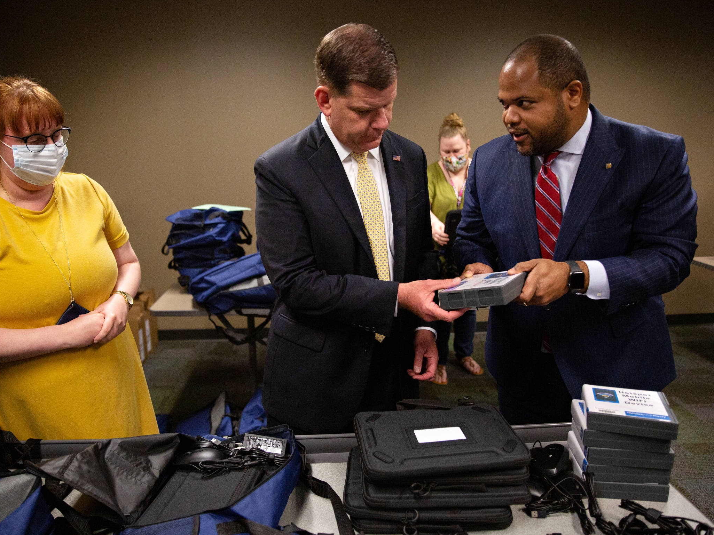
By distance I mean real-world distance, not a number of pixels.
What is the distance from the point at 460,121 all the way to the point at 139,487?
320 centimetres

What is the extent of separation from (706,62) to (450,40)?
7.17 feet

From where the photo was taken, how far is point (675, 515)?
3.46ft

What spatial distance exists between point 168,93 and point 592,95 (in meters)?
3.49

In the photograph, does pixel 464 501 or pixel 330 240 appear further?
pixel 330 240

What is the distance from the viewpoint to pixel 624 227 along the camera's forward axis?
1.39 metres

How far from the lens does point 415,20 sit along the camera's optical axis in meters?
4.17

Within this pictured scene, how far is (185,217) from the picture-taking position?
3.21 metres

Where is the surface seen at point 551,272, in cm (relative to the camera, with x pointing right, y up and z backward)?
(48, -1, -127)

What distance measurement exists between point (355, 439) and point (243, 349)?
3.34 metres

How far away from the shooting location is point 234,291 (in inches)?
111

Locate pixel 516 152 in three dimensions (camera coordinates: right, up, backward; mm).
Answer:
(473, 340, -1525)

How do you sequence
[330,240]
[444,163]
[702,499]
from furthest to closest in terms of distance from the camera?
1. [444,163]
2. [702,499]
3. [330,240]

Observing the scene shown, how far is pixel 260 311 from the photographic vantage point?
2937 mm

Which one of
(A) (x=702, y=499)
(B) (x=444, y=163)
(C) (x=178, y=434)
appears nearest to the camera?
(C) (x=178, y=434)

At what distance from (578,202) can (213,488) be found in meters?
1.14

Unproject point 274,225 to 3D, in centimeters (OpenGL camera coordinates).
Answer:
(-22, 11, -137)

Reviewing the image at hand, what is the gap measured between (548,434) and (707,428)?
243cm

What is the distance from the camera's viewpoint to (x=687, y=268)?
1.37 metres

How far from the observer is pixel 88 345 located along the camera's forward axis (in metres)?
1.41

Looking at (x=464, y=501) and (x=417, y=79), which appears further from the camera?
(x=417, y=79)

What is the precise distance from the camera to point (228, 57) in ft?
13.5

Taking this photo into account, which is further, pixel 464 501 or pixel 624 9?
pixel 624 9
